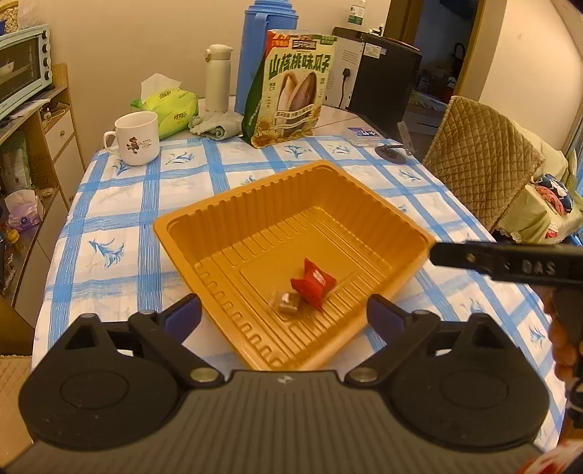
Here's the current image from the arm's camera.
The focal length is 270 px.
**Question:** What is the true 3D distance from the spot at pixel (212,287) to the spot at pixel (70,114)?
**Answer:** 120.3 centimetres

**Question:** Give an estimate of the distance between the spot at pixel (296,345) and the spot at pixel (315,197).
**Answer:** 23.1 centimetres

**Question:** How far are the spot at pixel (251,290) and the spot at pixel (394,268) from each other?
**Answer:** 19.3 centimetres

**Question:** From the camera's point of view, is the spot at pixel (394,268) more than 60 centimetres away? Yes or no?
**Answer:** no

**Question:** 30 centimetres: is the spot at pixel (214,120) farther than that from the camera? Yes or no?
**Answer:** yes

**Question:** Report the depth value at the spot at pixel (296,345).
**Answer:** 25.8 centimetres

